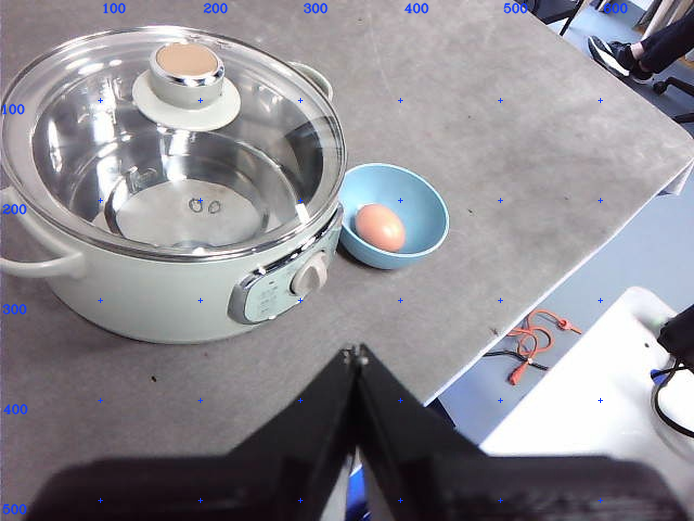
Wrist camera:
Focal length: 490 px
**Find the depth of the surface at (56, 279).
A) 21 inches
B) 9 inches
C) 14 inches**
C) 14 inches

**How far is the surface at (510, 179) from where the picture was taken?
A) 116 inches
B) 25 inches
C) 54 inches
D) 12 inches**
B) 25 inches

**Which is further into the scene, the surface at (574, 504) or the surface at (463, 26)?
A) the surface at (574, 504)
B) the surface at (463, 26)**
B) the surface at (463, 26)

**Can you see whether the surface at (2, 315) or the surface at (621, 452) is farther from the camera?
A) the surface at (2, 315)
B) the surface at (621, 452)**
B) the surface at (621, 452)

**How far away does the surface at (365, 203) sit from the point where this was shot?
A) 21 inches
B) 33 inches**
A) 21 inches

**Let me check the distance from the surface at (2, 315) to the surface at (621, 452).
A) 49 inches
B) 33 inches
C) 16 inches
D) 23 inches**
D) 23 inches

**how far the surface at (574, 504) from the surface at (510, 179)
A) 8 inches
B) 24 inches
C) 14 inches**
B) 24 inches

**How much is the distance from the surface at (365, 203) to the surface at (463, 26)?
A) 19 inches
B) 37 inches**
A) 19 inches

